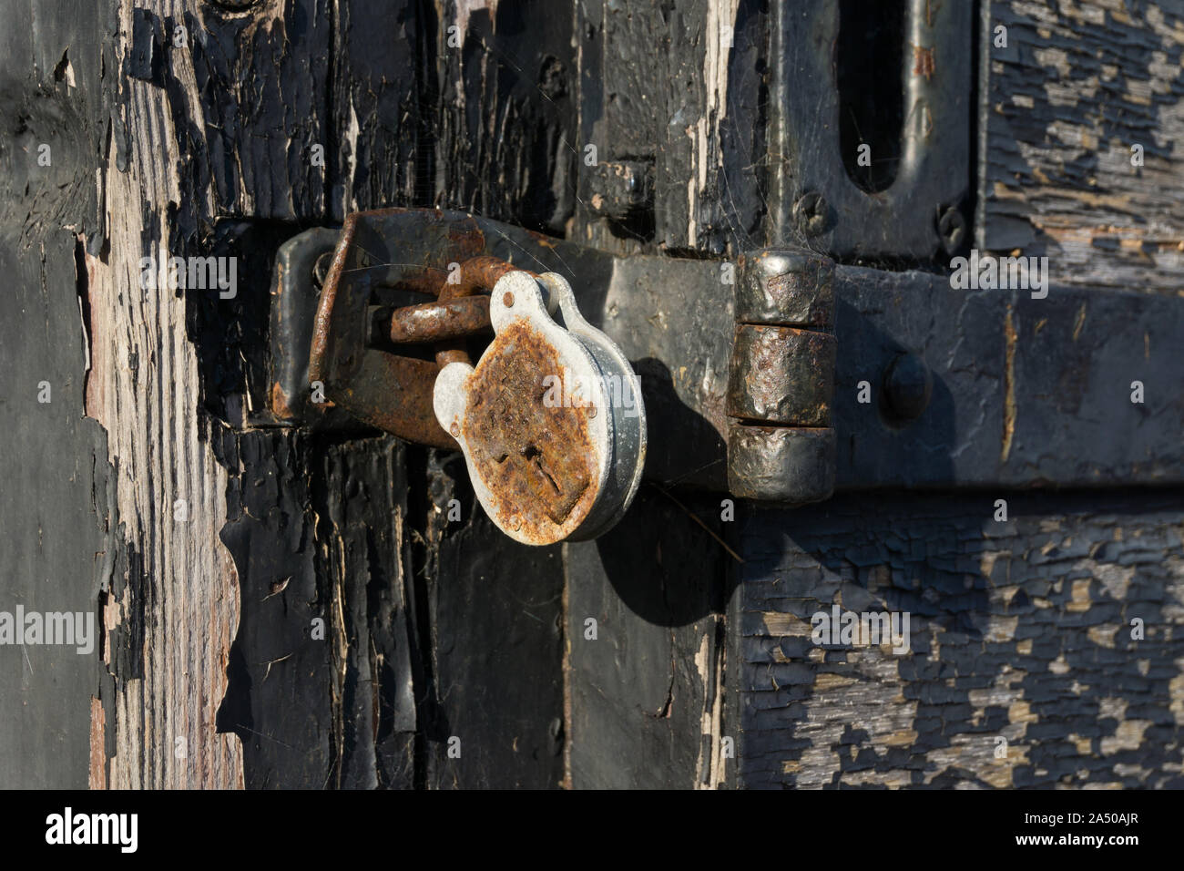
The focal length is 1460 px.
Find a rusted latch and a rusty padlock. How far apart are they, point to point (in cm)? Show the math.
Rusted latch: pixel (561, 365), depth ≈ 34.1 cm
Rusty padlock: pixel (546, 415), depth ≈ 34.5 cm
Difference in the image plane ≈ 1.2 cm
Depth difference = 34.5 − 34.1 = 0.4 cm
Straight-line distance = √(difference in the image plane² + depth difference²) = √(1.2² + 0.4²) = 1.3 cm
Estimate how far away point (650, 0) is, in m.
0.386
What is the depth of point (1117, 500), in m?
0.433
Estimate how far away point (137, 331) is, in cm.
37.8
